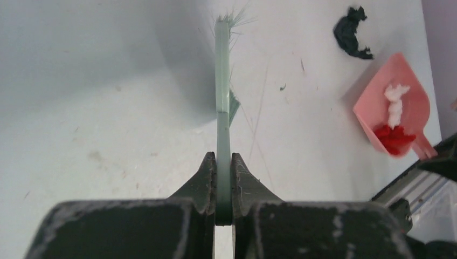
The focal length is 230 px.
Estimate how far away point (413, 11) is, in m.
0.42
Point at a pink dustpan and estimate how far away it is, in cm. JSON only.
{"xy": [395, 73], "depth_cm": 38.9}
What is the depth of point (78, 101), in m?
0.22
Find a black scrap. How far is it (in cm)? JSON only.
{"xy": [345, 31], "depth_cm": 34.8}
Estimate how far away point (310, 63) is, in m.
0.33
